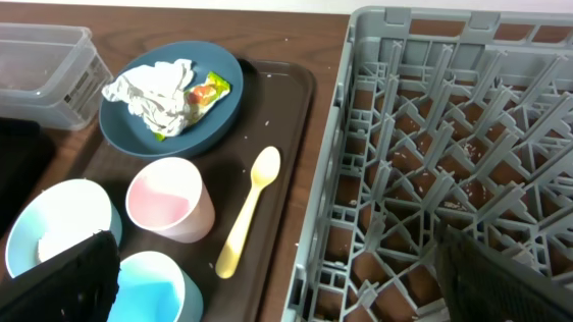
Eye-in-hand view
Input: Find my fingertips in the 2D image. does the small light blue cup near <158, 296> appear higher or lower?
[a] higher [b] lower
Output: b
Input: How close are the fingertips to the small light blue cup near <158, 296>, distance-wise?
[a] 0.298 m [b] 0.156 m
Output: a
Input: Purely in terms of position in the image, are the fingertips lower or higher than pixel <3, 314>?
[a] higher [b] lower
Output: a
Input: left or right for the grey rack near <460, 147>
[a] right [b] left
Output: a
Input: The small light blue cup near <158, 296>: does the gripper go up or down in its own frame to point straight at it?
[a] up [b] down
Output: b
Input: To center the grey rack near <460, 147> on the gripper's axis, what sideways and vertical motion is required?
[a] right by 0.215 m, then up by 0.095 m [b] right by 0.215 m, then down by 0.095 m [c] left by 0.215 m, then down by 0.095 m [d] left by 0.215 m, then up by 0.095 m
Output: b
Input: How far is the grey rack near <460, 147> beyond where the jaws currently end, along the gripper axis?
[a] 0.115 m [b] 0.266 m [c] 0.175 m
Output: b
